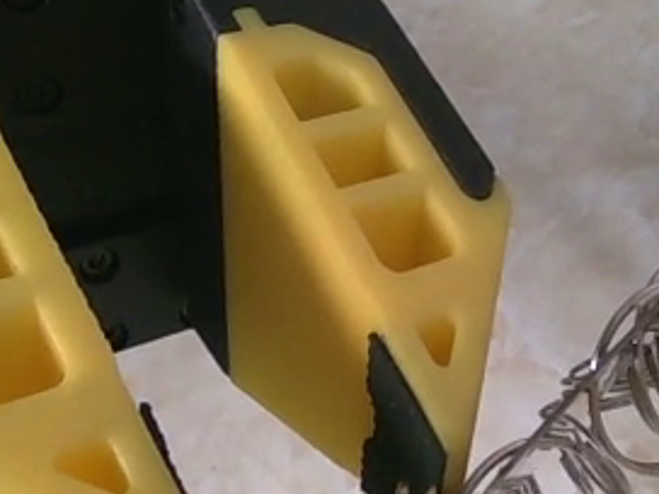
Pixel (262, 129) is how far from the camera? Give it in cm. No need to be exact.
12 cm.
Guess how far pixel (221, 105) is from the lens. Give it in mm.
126 mm.
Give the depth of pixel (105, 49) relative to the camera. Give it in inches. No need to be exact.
5 in.
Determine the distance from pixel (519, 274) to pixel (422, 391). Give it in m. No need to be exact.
0.31 m.
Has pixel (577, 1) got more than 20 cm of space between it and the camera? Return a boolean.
True
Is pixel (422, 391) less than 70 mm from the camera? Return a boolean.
False
